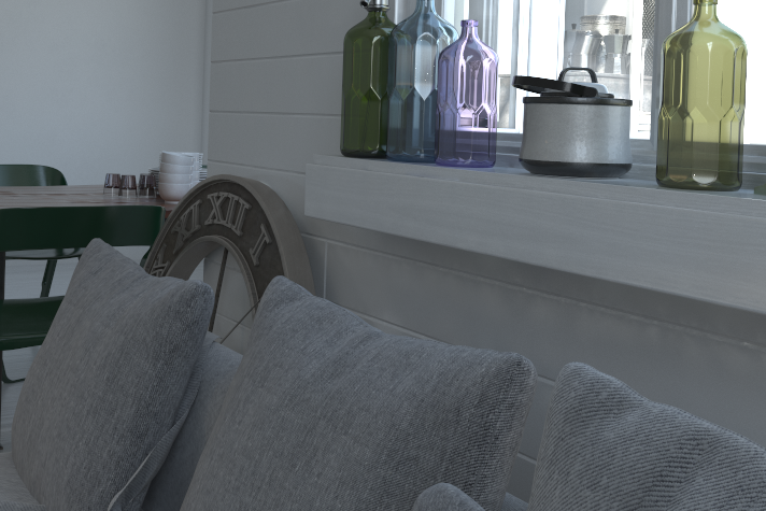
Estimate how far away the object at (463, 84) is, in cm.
174.6
